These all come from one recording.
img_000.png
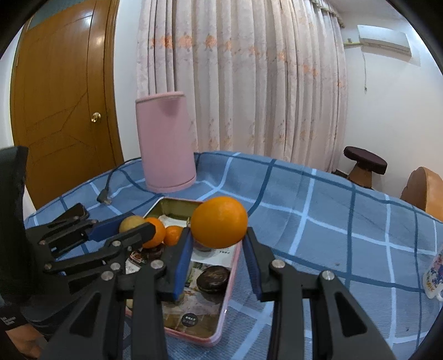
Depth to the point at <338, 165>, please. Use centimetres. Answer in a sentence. From where the picture was taken, the point at <338, 165> is about 205.6 cm away.
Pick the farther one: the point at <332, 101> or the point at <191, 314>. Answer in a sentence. Of the two, the point at <332, 101> and the point at <191, 314>, the farther is the point at <332, 101>.
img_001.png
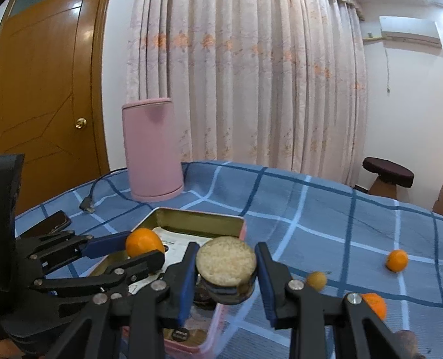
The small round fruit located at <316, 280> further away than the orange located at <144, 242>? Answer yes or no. Yes
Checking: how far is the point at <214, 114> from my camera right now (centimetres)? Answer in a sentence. From the look of it, the point at <214, 114> is 111.3 cm from the camera.
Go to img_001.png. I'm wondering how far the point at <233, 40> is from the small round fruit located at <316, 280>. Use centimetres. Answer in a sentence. The small round fruit located at <316, 280> and the point at <233, 40> are 132.0 cm apart.
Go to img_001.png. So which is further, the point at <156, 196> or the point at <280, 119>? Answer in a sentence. Given the point at <156, 196> and the point at <280, 119>, the farther one from the lens is the point at <280, 119>.
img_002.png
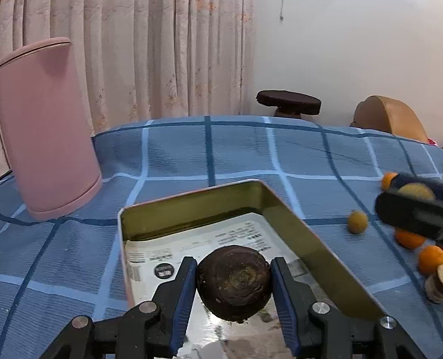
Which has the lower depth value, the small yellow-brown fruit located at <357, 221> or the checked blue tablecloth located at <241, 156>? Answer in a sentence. Out of the small yellow-brown fruit located at <357, 221> and the checked blue tablecloth located at <241, 156>, closest to the camera is the small yellow-brown fruit.
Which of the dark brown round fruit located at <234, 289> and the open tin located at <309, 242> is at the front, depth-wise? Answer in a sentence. Checking the dark brown round fruit located at <234, 289> against the open tin located at <309, 242>, the one with less depth is the dark brown round fruit.
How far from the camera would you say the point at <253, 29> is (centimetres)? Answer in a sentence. The point at <253, 29> is at a depth of 211.1 cm.
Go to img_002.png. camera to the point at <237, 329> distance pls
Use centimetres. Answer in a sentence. Seen from the camera, the point at <237, 329> lies at a depth of 14.7 cm.
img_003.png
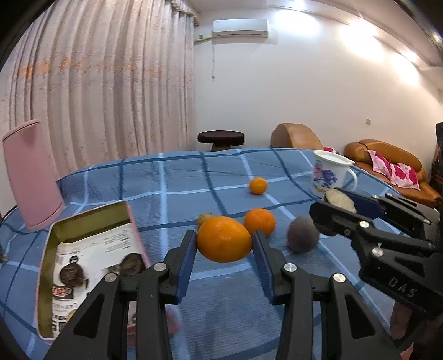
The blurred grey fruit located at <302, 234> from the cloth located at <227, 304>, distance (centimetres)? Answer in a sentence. Taking depth into account, the blurred grey fruit located at <302, 234> and the cloth located at <227, 304> are 12.3 cm apart.
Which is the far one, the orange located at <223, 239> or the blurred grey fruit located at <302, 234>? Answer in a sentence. Between the orange located at <223, 239> and the blurred grey fruit located at <302, 234>, the object deeper in the scene is the blurred grey fruit.
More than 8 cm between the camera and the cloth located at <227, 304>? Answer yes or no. Yes
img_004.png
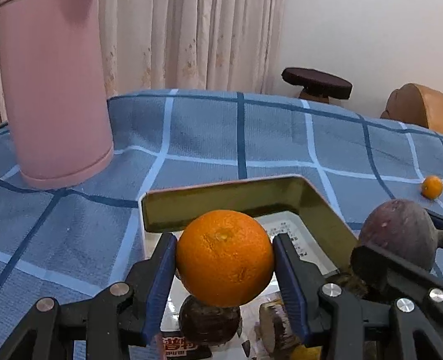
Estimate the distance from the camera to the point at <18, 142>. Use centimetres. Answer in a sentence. The estimated depth of the point at <18, 142> from the camera is 22.6 cm.
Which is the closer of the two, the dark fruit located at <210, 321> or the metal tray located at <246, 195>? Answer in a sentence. Out of the dark fruit located at <210, 321> and the metal tray located at <246, 195>, closest to the camera is the dark fruit.
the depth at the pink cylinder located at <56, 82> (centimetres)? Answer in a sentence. Measured from the camera, the pink cylinder located at <56, 82> is 20.7 cm away.
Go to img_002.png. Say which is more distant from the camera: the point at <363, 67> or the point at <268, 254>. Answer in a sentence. Between the point at <363, 67> and the point at <268, 254>, the more distant from the lens is the point at <363, 67>.
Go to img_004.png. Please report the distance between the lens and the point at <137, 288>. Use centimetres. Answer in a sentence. The distance between the lens and the point at <137, 288> is 7.8 cm.
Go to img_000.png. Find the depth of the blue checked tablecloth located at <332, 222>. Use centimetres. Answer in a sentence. The camera is separated from the blue checked tablecloth located at <332, 222> by 27.3 cm.
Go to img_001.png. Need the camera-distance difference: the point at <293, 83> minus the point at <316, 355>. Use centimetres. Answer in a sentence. The distance from the camera to the point at <293, 83> minus the distance to the point at <316, 355> comes out to 126.7 cm.
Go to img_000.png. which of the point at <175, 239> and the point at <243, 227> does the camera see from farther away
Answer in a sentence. Between the point at <175, 239> and the point at <243, 227>, the more distant from the lens is the point at <175, 239>.
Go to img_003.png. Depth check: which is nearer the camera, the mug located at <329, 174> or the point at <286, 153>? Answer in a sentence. In the depth comparison of the mug located at <329, 174> and the point at <286, 153>, the closer one is the mug located at <329, 174>.
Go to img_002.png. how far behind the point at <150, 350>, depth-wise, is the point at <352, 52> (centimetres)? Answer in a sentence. Seen from the camera, the point at <352, 52> lies further off than the point at <150, 350> by about 184.7 cm.
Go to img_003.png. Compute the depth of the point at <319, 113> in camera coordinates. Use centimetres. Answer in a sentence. From the look of it, the point at <319, 113> is 207.5 cm from the camera.
